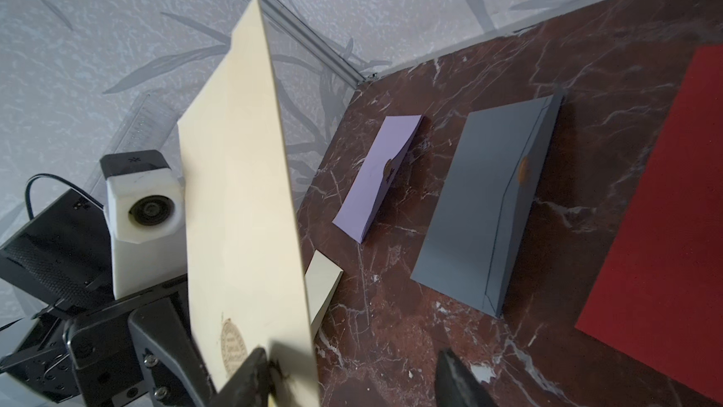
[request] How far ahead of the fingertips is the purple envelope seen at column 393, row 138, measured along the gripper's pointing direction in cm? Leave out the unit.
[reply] 42.8
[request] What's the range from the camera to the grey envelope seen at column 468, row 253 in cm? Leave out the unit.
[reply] 29.7
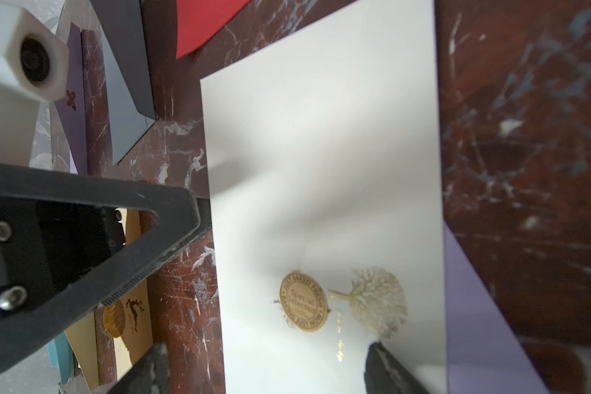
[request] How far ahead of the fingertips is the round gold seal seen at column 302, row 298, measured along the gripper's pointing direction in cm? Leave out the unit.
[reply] 2.6
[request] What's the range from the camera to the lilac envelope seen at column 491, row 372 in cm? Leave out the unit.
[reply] 7.4
